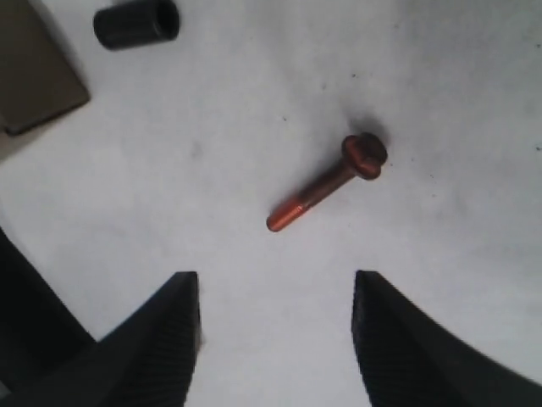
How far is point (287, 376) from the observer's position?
28.5cm

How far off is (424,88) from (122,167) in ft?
0.56

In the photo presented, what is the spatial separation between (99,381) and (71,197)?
0.777 ft

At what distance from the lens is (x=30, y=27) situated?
0.21 m

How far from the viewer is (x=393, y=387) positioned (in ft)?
0.28

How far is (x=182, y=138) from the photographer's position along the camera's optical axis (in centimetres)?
21.7

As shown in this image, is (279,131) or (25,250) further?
(25,250)

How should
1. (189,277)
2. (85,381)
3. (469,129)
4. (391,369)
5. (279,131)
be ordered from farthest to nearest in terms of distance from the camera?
(279,131) → (469,129) → (189,277) → (391,369) → (85,381)

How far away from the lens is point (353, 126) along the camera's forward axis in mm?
178

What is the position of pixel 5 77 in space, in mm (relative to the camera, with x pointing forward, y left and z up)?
(193, 121, 49)

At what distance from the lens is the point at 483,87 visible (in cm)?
15.2

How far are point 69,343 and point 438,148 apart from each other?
0.37m

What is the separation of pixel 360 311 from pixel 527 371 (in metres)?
0.15

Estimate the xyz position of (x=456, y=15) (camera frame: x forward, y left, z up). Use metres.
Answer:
(0.144, -0.063, 0.058)

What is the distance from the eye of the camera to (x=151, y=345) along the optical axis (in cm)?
7.8

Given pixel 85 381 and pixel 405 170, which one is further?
pixel 405 170

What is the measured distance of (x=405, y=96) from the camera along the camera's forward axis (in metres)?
0.16

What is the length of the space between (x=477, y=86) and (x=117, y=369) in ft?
0.48

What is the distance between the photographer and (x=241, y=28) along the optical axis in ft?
0.58

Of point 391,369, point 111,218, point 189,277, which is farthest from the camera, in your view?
point 111,218

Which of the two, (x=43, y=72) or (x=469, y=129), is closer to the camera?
(x=469, y=129)

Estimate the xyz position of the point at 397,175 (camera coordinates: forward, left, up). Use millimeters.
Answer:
(181, -55, 5)

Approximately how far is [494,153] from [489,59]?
36 millimetres
